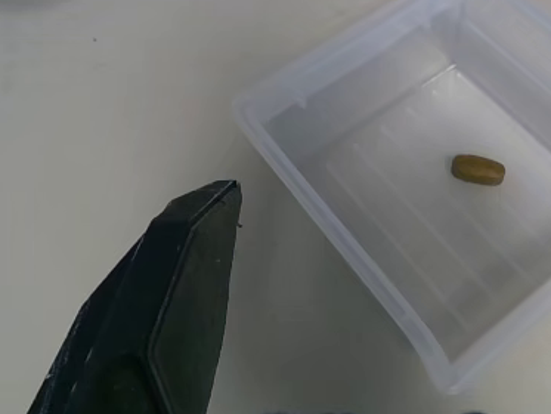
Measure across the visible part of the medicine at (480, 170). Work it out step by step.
Actual size ≈ 1.9 cm
Endpoints: (450, 165), (504, 174)
Size in the image = √((504 − 450)² + (174 − 165)²) = 55 px
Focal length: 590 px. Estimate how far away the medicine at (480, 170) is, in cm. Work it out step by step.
Depth = focal length × actual size ÷ size in the image = 590 × 1.9 ÷ 55 = 20.4 cm
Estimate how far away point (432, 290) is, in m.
0.192
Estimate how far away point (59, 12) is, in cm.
28.3
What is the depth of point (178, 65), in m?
0.258
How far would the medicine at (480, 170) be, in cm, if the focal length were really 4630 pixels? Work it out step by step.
Depth = focal length × actual size ÷ size in the image = 4630 × 1.9 ÷ 55 = 159.9 cm
